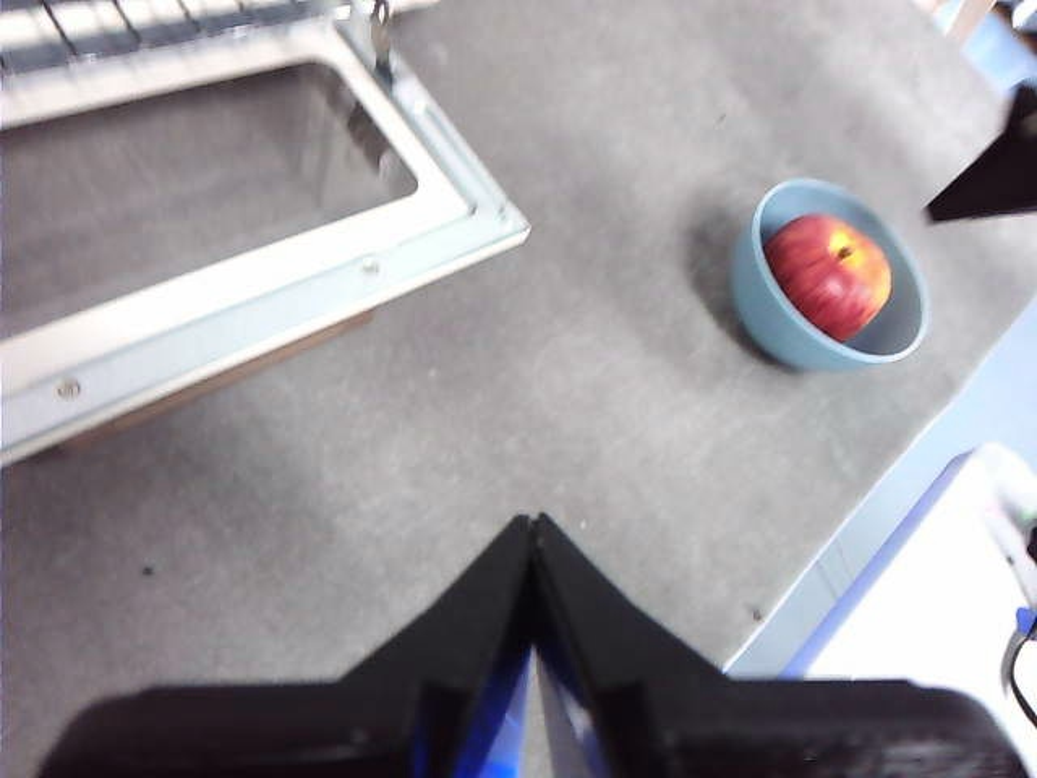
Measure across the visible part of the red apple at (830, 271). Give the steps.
Real size: about 7.3 cm
Endpoints: (785, 226), (875, 315)
Size in pixels = sqrt((875 - 785)^2 + (315 - 226)^2) = 127 px
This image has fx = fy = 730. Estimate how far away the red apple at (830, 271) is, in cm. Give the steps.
Depth = focal length * real size / size in pixels = 730 * 7.3 / 127 = 42.0 cm
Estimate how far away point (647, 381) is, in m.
0.406
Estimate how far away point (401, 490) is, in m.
0.327
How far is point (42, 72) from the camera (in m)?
0.312
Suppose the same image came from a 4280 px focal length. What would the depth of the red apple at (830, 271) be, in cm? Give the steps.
Depth = focal length * real size / size in pixels = 4280 * 7.3 / 127 = 246.0 cm
